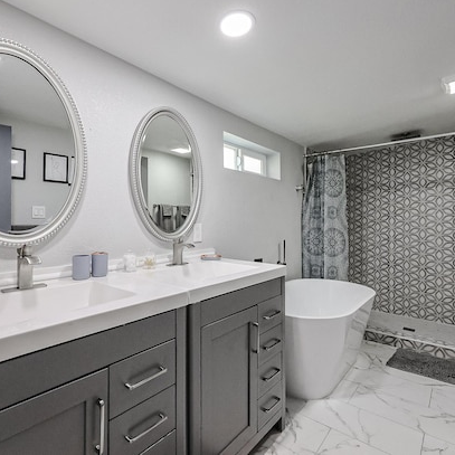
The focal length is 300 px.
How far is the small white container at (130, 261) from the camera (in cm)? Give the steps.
Edges: (130, 250), (129, 271)
Real size: about 11.6 cm
Size in pixels = sqrt((130 - 129)^2 + (271 - 250)^2) = 21 px
Depth = focal length * real size / size in pixels = 300 * 11.6 / 21 = 165.7 cm
